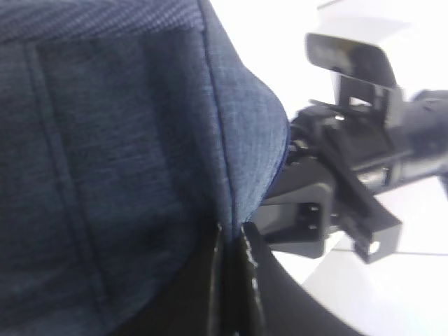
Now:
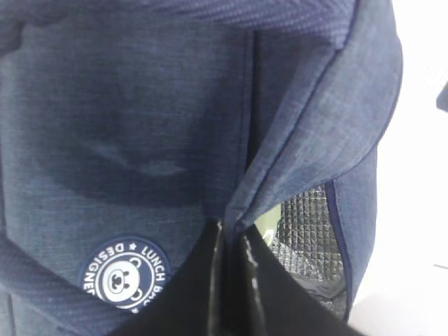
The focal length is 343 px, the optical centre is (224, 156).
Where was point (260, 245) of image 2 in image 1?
on the gripper
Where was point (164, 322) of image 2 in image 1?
on the gripper
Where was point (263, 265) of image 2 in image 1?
on the gripper
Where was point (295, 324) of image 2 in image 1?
on the gripper
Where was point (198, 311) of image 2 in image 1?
on the gripper
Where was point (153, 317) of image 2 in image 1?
on the gripper
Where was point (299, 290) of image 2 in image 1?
on the gripper
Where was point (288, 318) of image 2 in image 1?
on the gripper
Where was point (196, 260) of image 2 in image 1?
on the gripper
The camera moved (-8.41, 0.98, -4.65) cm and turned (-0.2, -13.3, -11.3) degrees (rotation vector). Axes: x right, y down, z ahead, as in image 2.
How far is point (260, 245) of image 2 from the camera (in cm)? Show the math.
Same point in image 1: it moves with the camera, so can't triangulate
Estimated depth ≈ 9.8 cm
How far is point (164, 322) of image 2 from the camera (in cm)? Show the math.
Same point in image 1: it moves with the camera, so can't triangulate
Estimated depth ≈ 6.3 cm
